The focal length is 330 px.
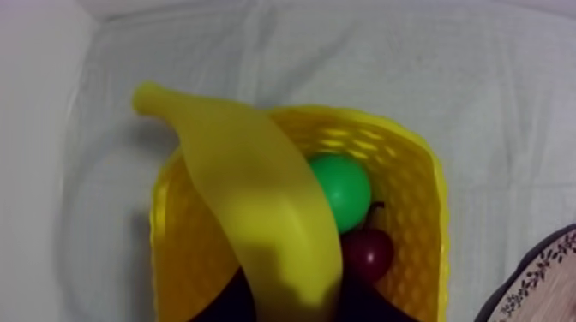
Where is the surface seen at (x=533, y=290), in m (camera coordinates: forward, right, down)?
(0.261, 0.261, 0.134)

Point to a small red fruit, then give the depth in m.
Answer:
[368,253], 0.256 m

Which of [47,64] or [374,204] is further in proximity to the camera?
[47,64]

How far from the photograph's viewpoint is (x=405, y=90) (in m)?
0.319

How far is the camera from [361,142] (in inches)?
9.47

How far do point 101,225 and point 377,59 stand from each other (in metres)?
0.363

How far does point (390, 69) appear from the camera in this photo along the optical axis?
0.324 metres

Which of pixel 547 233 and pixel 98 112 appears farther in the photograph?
pixel 98 112

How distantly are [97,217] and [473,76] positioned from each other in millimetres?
459

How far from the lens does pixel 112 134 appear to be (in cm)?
35.4

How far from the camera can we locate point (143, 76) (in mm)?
358

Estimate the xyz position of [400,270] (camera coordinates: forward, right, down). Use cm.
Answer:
(24.5, 9.0, 8.5)

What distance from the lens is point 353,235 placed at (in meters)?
0.266

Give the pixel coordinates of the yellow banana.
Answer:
[256, 205]

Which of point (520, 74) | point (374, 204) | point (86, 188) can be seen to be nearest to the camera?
point (374, 204)

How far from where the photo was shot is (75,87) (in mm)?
371

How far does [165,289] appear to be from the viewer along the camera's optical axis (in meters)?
0.207

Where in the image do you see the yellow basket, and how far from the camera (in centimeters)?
(419, 214), 21.9 centimeters

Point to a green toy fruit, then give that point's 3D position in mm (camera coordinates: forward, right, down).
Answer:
(342,190), at (252, 42, 20)

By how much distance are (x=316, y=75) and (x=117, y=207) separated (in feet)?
0.871

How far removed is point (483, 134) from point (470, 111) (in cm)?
2.8
